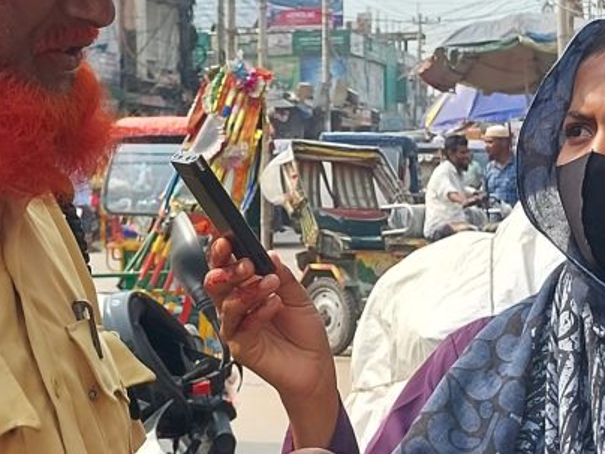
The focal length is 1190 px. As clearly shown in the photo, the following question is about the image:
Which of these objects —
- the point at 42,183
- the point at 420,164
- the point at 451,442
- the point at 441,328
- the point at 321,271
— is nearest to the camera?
the point at 42,183

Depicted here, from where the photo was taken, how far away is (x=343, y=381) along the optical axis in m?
9.02

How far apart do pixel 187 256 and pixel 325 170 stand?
28.7 feet

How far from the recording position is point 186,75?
106 ft

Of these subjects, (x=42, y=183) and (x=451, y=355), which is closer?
(x=42, y=183)

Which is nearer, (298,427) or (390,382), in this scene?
(298,427)

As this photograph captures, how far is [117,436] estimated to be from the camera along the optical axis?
1.55 metres

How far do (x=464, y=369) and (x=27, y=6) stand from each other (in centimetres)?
81

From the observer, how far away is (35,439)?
1.28m

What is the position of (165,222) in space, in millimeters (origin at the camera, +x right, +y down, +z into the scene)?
(-1000, -32, 8644)

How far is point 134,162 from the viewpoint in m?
14.1

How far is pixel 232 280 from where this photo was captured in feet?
5.50

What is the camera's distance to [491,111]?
2361 centimetres

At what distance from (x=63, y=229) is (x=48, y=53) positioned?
0.41 m

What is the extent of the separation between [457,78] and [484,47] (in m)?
0.79

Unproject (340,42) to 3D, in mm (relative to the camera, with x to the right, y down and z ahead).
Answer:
(1801, -8737, 56478)

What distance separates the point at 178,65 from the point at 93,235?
15.2 metres

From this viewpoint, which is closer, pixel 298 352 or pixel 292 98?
pixel 298 352

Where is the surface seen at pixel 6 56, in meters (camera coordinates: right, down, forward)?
(-0.34, -0.20, 1.37)

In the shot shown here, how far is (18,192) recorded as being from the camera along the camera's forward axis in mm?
1400

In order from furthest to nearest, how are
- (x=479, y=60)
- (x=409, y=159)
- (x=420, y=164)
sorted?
(x=420, y=164)
(x=409, y=159)
(x=479, y=60)

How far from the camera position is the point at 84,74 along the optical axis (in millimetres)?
1521

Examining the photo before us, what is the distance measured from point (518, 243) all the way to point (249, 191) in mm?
6210
